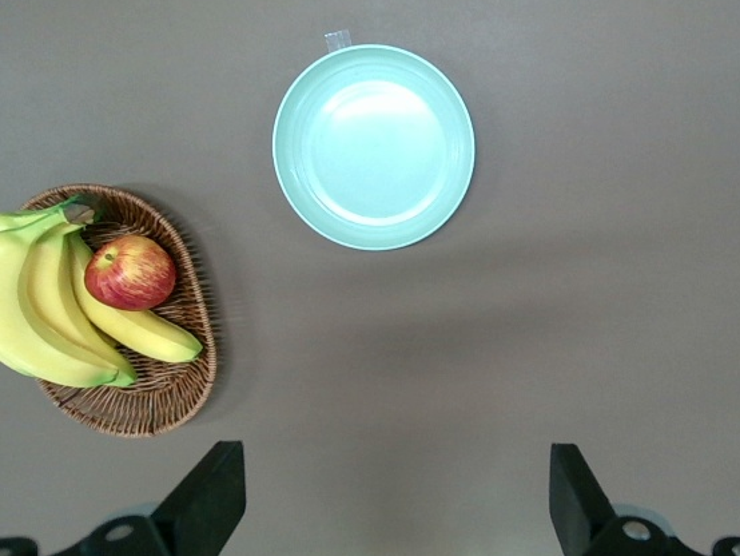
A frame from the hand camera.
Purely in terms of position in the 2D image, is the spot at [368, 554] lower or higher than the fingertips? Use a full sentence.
The spot at [368, 554] is lower in the 2D image.
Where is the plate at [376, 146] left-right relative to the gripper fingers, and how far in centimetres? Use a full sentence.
I need to move sideways to line up with the plate at [376, 146], and the move is 4.6 centimeters left.
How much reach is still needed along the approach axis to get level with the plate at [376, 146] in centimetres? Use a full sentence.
Depth-wise, along the approach, the plate at [376, 146] lies in front of the fingers by 36.9 centimeters.
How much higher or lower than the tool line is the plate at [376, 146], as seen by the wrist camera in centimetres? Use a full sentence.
Measured in the wrist cam image, the plate at [376, 146]'s vertical distance from the end effector's aim line is 14.3 centimeters up.
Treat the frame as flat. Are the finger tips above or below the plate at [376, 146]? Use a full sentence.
The finger tips appear below the plate at [376, 146] in the frame.
